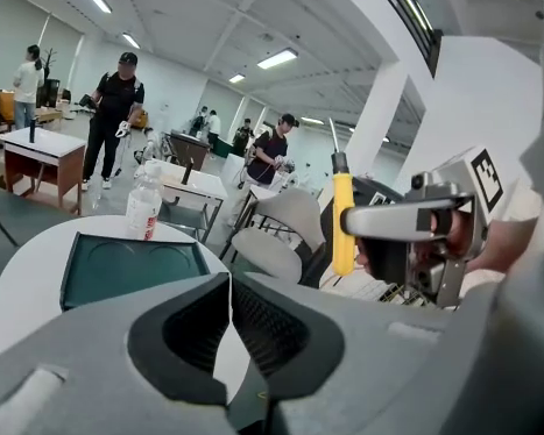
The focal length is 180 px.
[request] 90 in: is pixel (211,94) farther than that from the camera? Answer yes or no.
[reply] Yes
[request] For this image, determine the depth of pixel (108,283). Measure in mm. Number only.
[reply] 193
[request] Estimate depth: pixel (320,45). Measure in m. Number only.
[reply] 1.853
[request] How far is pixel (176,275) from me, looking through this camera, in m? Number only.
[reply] 0.287
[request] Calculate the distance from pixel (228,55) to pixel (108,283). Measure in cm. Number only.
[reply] 473.3
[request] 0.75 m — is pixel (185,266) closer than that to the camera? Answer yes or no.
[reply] Yes
